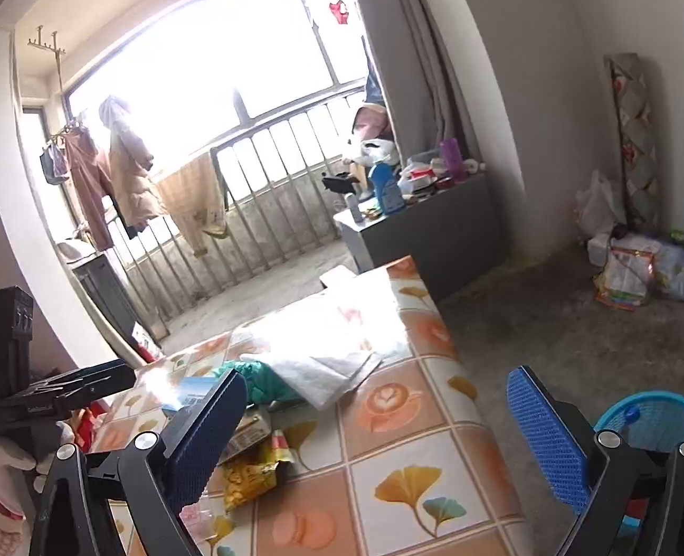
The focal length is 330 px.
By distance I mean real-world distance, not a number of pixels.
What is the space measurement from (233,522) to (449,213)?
1.128 m

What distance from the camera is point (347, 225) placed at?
1213mm

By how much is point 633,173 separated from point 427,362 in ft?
4.097

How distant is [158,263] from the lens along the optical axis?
239.5 centimetres

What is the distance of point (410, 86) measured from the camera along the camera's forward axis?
1208 millimetres

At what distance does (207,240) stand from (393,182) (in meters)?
1.837

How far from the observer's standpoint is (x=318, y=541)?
0.189m

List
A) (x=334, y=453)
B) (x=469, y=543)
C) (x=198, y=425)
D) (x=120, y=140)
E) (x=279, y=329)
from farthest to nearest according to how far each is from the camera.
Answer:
(x=120, y=140) → (x=279, y=329) → (x=334, y=453) → (x=469, y=543) → (x=198, y=425)

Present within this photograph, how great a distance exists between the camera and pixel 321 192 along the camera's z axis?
2.394 metres

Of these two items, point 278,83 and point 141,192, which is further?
point 278,83

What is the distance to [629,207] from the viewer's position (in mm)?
914

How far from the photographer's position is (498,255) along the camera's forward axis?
1.250 m

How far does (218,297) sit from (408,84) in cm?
205.8

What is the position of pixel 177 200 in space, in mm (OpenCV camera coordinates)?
(-1248, -573, 2168)

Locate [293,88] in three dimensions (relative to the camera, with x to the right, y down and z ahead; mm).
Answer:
(-421, -1490, 2236)

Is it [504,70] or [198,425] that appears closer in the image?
[198,425]

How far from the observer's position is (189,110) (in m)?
2.147

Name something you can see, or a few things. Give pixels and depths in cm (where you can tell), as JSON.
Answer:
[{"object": "blue basket", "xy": [659, 438]}, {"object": "tissue", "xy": [327, 347], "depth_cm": 42.3}]
